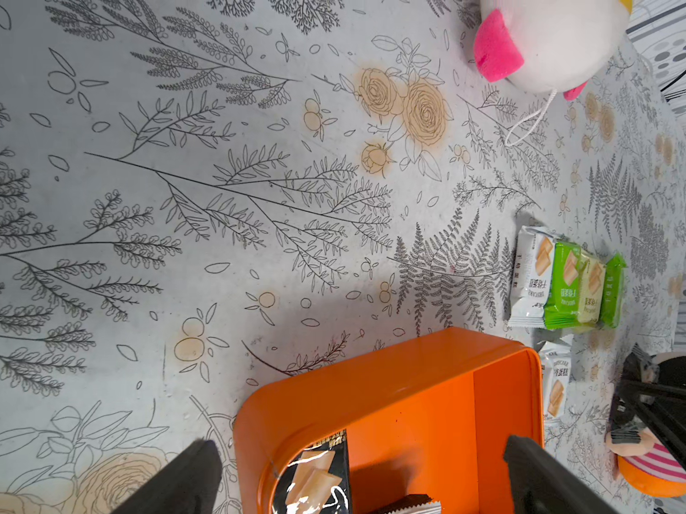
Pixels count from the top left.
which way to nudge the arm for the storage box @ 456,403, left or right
right
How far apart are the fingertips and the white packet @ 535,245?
24.3 cm
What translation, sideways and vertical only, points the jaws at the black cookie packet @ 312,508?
2.2 cm to the left / 7.4 cm down
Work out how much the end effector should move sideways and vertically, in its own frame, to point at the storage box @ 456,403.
7.8 cm to the right / 10.6 cm down
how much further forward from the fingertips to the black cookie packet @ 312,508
2.4 cm
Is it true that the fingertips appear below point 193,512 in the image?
no
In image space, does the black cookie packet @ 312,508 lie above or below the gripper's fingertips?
below
